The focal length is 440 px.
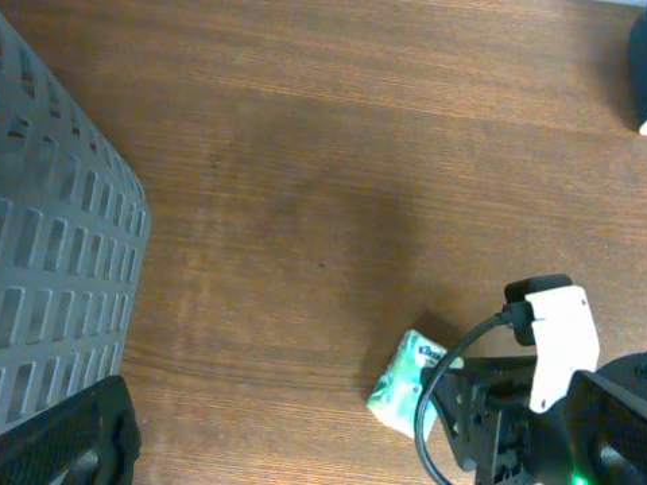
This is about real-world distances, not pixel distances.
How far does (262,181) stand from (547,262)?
277 mm

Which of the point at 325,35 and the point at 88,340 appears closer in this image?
the point at 88,340

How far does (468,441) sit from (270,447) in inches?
6.95

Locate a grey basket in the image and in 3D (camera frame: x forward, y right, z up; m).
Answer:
(12, 243), at (0.210, -0.143, 0.000)

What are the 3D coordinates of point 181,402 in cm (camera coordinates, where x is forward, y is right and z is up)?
(38.2, -12.1, -13.7)

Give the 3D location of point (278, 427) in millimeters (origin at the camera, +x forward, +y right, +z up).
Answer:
(375, -38, -158)

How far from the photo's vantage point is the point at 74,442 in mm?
82

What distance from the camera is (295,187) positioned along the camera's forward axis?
1.356 ft

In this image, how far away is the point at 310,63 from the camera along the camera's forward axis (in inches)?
17.16

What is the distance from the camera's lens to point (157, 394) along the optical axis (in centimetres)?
38.4

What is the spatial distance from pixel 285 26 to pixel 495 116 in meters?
0.229

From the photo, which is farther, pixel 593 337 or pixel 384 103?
pixel 384 103

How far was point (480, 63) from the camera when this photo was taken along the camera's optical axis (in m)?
0.430

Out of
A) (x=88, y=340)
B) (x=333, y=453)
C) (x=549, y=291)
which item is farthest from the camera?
(x=333, y=453)

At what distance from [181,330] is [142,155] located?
16.9 centimetres

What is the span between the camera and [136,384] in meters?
0.386

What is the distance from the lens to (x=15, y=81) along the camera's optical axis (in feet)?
0.650

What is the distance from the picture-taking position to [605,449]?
74 millimetres
